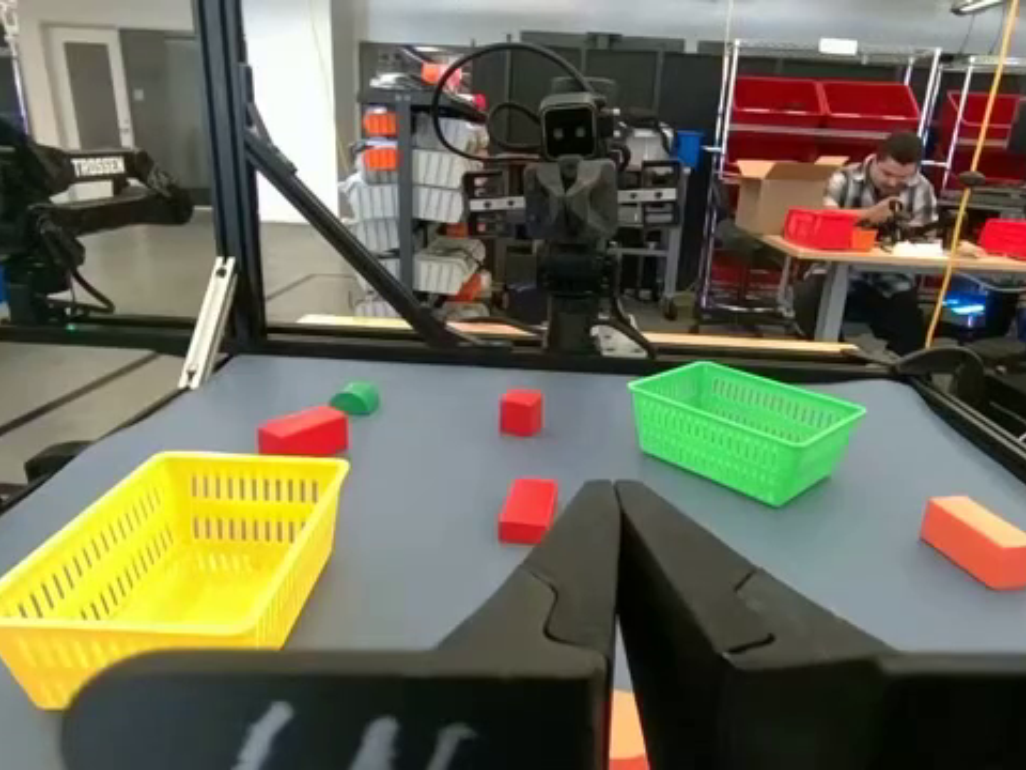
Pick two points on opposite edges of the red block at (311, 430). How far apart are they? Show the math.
Real size ~ 6.3 cm
Opposite edges: (259, 430), (347, 430)
Apparent size = 347 - 259 = 88 px
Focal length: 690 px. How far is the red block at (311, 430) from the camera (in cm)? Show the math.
Depth = focal length * real size / apparent size = 690 * 6.3 / 88 = 49.4 cm
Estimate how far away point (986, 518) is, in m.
0.417
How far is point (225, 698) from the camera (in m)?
0.034
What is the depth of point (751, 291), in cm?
379.4
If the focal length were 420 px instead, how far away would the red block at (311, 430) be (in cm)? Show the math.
Depth = focal length * real size / apparent size = 420 * 6.3 / 88 = 30.1 cm
